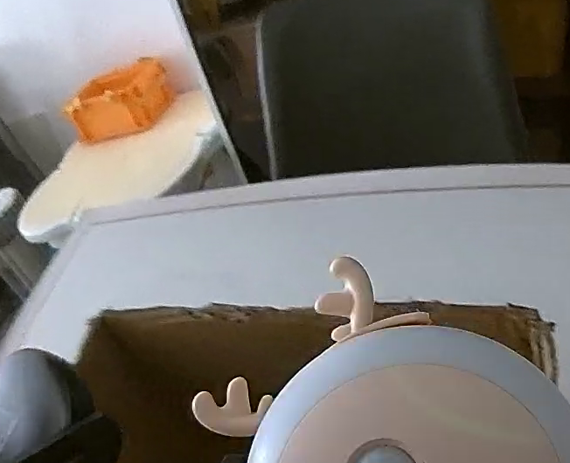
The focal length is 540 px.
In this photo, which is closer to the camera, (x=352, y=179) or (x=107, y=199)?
(x=352, y=179)

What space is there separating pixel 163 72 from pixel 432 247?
1.314 meters

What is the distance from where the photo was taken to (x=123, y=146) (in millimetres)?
1493

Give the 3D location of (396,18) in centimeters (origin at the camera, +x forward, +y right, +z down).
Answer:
(76.5, 15.1, -32.7)

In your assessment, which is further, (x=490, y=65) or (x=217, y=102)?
(x=217, y=102)

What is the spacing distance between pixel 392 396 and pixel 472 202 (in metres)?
0.433

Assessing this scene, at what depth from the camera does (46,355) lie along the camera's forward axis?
0.567 ft

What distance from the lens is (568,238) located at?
0.418 m

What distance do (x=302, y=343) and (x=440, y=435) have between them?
169mm

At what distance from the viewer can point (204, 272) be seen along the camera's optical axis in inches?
21.12

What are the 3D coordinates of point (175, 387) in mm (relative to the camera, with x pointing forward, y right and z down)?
(317, -70, 92)

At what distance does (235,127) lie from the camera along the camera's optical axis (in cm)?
131.3

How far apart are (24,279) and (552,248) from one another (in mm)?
1592

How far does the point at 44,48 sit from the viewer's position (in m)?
1.674

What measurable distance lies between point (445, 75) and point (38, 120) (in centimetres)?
164.8

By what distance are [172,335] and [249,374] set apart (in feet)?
0.152

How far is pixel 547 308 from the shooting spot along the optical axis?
1.220ft

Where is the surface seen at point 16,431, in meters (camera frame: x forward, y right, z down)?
(0.155, -0.093, 0.060)

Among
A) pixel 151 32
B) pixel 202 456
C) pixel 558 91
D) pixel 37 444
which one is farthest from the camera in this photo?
pixel 151 32

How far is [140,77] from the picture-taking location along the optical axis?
1.473 meters

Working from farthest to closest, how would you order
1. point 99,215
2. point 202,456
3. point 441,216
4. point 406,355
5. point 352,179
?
point 99,215
point 352,179
point 441,216
point 202,456
point 406,355

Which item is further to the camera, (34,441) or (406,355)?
(34,441)

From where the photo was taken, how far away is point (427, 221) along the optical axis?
0.487m
